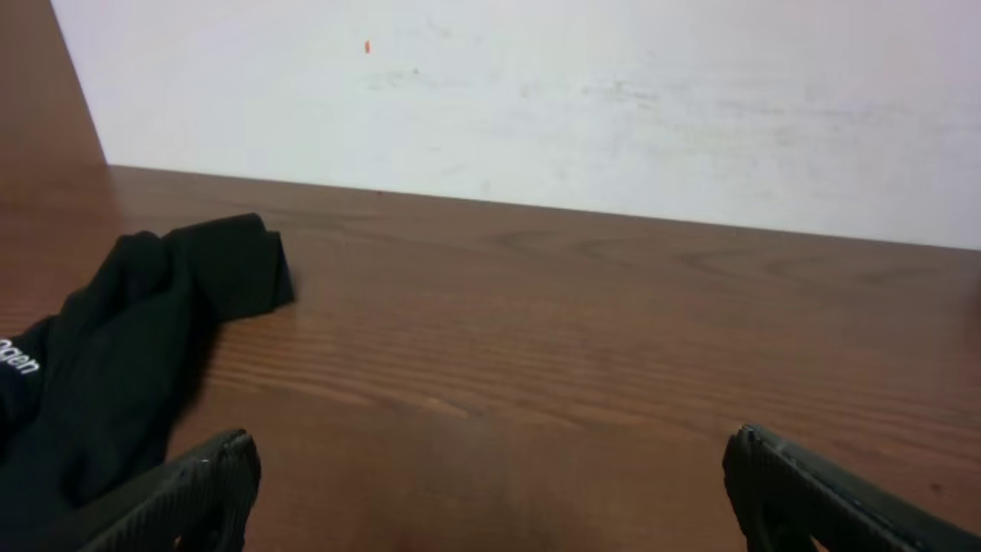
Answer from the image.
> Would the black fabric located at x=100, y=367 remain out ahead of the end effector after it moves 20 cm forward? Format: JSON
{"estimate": false}
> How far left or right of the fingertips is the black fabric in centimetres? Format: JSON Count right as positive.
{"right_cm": -21.4}
